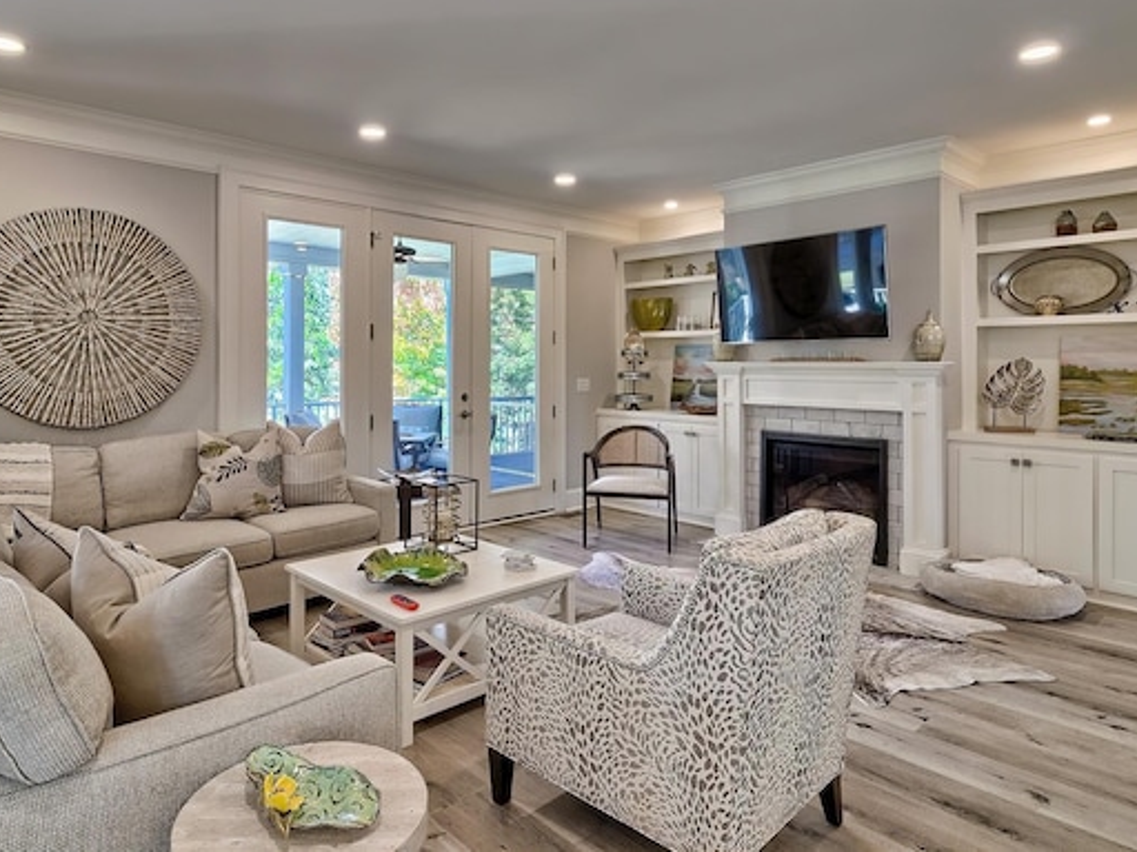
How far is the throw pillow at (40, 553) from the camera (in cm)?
174.8
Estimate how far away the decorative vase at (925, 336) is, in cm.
435.5
